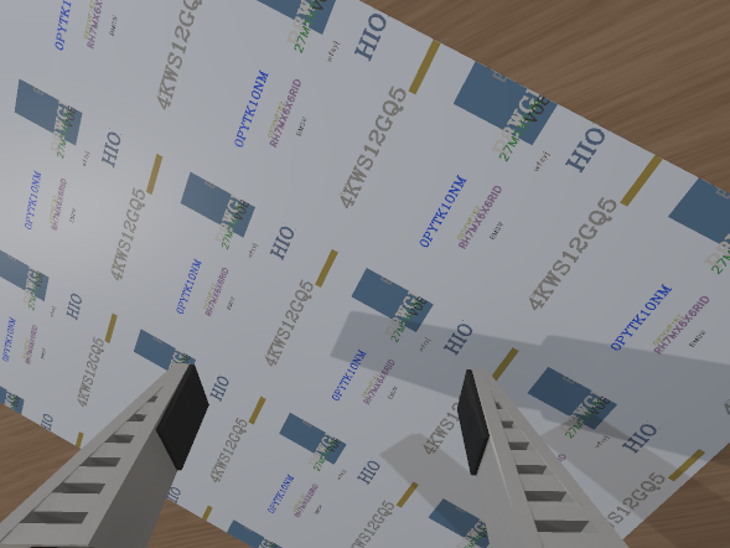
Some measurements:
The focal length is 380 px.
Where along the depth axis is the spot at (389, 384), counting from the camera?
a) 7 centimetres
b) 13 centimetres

b)

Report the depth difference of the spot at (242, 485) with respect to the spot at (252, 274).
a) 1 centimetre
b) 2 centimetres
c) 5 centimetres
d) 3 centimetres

d)

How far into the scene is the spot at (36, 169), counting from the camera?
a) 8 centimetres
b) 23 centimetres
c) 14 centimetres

c)

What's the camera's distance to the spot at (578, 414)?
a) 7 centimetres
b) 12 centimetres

b)

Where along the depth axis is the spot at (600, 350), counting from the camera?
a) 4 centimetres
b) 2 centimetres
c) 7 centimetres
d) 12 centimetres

d)

